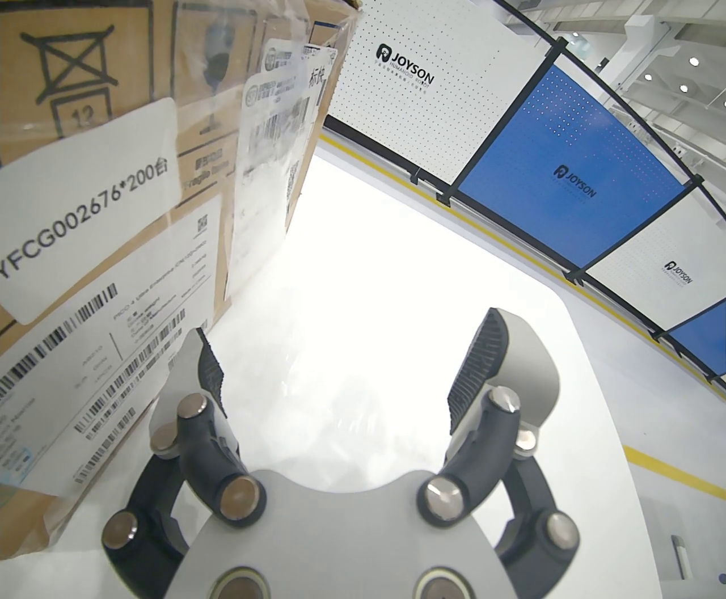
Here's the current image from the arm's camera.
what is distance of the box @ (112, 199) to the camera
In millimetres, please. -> 57
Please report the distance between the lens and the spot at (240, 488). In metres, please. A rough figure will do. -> 0.06
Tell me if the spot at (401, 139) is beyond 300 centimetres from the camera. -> No
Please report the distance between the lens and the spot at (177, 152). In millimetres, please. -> 69
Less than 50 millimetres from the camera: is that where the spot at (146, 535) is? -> No
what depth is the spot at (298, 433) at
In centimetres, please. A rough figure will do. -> 16
